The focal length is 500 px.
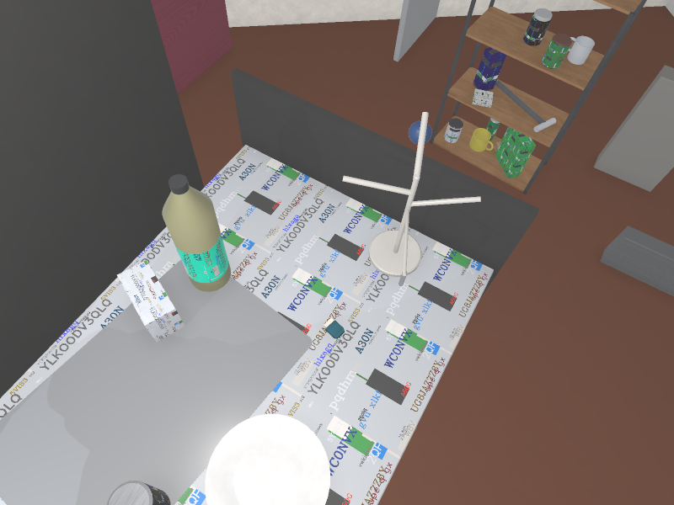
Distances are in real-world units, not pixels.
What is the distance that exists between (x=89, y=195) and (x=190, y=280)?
381mm

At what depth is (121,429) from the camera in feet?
2.938

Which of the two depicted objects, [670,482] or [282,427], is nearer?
[282,427]

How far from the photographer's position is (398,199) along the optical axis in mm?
1102

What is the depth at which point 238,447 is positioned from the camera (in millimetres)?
881

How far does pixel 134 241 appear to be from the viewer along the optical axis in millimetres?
1433

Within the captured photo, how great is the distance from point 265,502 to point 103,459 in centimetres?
29.6

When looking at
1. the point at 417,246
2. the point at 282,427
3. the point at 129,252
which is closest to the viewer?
the point at 282,427

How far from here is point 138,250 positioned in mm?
1473

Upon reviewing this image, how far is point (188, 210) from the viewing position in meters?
0.830

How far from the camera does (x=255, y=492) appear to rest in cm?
85.0

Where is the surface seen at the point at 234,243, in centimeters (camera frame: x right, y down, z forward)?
(-22.9, -2.0, 111.1)

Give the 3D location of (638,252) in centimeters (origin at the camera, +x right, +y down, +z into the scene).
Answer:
(126.9, -0.2, 208.9)

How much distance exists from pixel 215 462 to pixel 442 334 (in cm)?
49.9

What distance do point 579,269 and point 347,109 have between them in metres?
1.406

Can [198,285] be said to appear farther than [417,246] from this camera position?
No

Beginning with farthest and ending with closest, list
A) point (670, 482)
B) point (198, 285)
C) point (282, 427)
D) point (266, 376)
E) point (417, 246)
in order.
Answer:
point (670, 482) → point (417, 246) → point (198, 285) → point (266, 376) → point (282, 427)

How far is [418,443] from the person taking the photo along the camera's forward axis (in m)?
1.801

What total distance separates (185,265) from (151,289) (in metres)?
0.077

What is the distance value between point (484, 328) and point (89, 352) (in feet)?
5.060

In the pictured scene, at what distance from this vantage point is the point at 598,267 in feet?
7.319

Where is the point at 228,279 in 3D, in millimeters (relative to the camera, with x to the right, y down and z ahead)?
(-231, 57, 1059)
